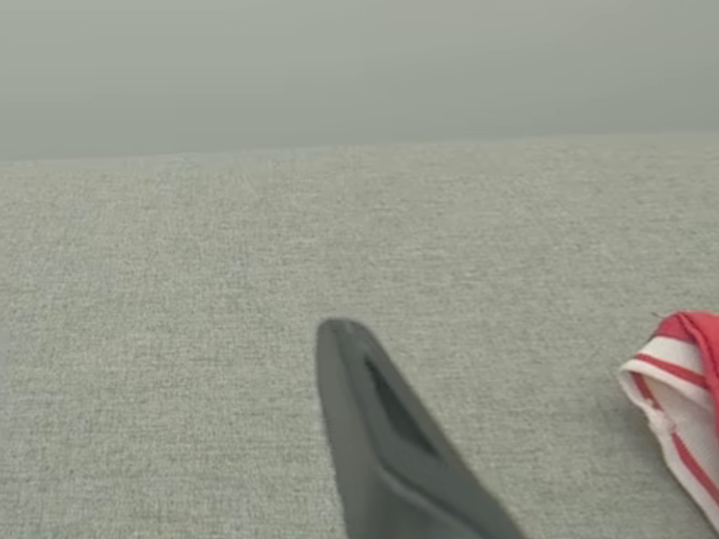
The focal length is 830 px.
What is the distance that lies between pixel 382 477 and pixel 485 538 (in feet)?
0.04

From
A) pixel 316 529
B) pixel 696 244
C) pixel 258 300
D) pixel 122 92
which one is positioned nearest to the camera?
pixel 316 529

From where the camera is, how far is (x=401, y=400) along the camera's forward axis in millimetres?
94

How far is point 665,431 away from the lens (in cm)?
27.0

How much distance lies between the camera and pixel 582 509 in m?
0.26

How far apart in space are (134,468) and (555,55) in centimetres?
54.7

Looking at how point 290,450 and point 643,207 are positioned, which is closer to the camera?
point 290,450

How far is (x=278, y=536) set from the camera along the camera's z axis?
0.24 m

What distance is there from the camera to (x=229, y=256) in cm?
35.2

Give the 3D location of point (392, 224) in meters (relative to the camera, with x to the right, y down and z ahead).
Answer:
(0.013, -0.020, 0.382)

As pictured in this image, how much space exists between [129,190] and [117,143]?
313 mm

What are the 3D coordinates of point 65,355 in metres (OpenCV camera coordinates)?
(-0.106, 0.031, 0.290)

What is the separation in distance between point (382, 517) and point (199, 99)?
638 millimetres

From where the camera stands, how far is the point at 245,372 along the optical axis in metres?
0.29

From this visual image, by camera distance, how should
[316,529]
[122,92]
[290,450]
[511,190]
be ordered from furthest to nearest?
[122,92], [511,190], [290,450], [316,529]

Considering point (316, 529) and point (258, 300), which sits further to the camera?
point (258, 300)

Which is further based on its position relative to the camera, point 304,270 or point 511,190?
point 511,190

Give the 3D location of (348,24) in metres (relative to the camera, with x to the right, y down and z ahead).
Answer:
(-0.009, -0.191, 0.667)

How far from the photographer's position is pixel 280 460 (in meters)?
0.26

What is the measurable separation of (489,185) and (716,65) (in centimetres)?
38.0

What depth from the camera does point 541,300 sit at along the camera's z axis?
0.34 meters

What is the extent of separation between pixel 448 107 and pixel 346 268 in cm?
39.5

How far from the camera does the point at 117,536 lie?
0.23 meters
